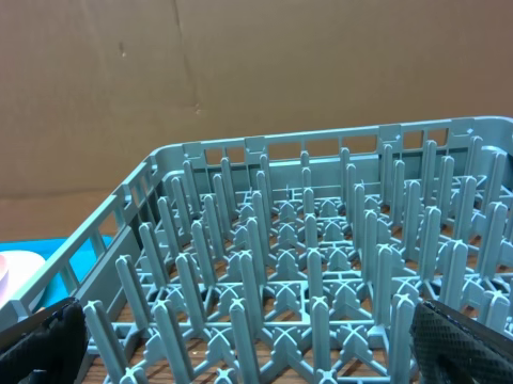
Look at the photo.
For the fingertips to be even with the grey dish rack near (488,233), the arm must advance 7.9 inches.
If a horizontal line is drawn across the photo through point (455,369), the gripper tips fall above it.
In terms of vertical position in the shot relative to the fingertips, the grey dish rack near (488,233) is further up.
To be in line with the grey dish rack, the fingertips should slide 8.6 inches right.
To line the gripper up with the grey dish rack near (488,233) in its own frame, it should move 8.6 inches right and 3.8 inches down.
